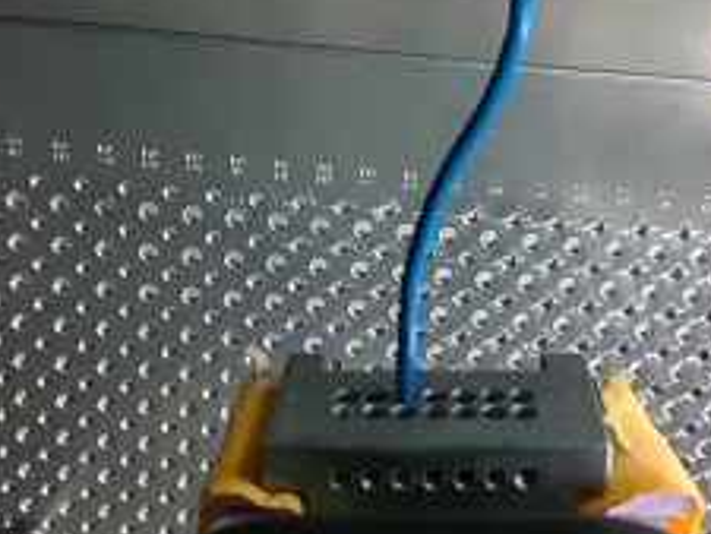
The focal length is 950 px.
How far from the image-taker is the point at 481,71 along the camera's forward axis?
1.385 feet

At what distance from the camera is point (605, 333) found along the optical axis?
0.457 m

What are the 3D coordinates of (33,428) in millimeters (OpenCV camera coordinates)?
(-160, 81, 487)

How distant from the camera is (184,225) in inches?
17.78

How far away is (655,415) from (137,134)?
28.4 cm

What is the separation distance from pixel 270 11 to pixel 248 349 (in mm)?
160

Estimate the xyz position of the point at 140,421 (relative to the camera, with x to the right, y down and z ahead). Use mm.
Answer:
(-107, 78, 483)

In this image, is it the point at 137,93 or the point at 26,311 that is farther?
the point at 26,311

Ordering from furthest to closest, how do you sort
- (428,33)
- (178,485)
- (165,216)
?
(178,485) > (165,216) > (428,33)

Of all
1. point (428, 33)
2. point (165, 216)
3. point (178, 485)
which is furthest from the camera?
point (178, 485)

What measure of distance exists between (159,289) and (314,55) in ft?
0.439

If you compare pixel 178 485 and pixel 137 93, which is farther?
pixel 178 485

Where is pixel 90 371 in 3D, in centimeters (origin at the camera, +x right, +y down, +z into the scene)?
(-13.0, 5.1, 47.6)

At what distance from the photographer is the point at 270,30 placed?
0.423 m

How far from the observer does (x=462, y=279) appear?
0.451 m

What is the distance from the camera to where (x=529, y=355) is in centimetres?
46.3

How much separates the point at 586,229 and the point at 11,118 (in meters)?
0.267

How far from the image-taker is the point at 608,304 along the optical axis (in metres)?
0.451

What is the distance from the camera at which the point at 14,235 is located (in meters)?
0.458

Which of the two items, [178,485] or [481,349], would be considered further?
[178,485]

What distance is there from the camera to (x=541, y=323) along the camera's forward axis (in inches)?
17.95

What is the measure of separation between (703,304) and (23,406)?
0.337 metres

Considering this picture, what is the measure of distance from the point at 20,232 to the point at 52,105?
0.205ft
